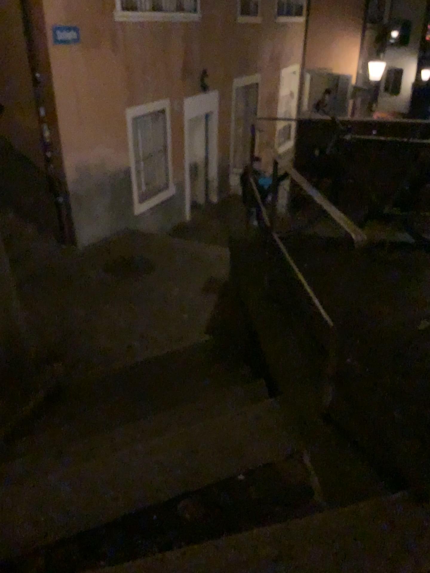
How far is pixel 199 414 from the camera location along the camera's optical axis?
2.47m

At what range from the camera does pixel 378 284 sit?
3.21 meters

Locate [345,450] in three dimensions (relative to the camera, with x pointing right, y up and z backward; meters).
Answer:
(0.54, -0.69, -1.96)

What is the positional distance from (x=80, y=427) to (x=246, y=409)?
0.90 m

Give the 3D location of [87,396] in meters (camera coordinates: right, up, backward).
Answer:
(-0.87, -0.80, -3.30)

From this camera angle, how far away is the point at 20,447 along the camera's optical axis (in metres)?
2.35

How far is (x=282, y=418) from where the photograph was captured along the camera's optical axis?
2176 mm

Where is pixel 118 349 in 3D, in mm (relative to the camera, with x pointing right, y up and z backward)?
(-949, -686, -4766)

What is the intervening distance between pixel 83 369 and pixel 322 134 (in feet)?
9.34

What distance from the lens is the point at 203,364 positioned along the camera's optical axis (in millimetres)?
3594

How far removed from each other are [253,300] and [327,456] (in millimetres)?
1302

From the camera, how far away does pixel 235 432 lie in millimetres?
2066

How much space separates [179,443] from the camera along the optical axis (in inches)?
80.4

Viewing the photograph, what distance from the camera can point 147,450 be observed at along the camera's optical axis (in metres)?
2.06

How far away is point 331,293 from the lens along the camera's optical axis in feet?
10.2

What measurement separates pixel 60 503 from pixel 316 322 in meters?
1.64
